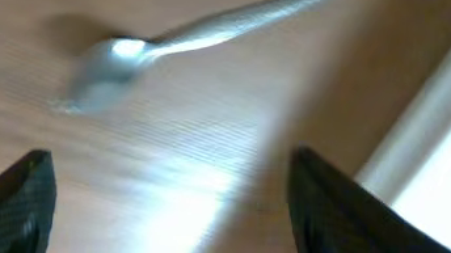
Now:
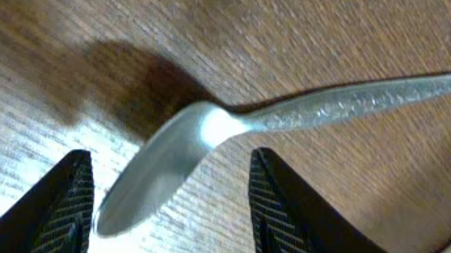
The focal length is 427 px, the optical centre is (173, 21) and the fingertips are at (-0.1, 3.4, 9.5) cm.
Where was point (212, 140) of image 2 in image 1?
[138, 62]
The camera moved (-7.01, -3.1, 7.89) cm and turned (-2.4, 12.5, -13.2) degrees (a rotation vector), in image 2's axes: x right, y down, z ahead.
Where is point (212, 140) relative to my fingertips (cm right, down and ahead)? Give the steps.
Match in image 1: (138, 62)
Lens distortion: small
With the camera's turn undone = (138, 62) rotated by (2.4, -12.5, 13.2) degrees = (35, 25)
Shift in x = 35 - 212 = -177 px
Pixels from centre = 35 - 173 = -138 px
Depth = (focal length * move right - pixels from centre * move ahead) / shift = (427 * (-7.01) - (-138) * 7.89) / (-177) = (-2993.27 - (-1088.82)) / (-177) = -1904.45 / (-177) = 10.8 cm
Right of the camera = (x - centre x) * depth / focal length = (212 - 173) * 10.8 / 427 = 1.0 cm
Down from the camera = (y - centre y) * depth / focal length = (140 - 21) * 10.8 / 427 = 3.0 cm
Offset = (right, down, depth) - fingertips = (1.0, 3.0, 10.8) - (-0.1, 3.4, 9.5) = (1.1, -0.4, 1.3) cm
Is that point where the fingertips would close? maybe
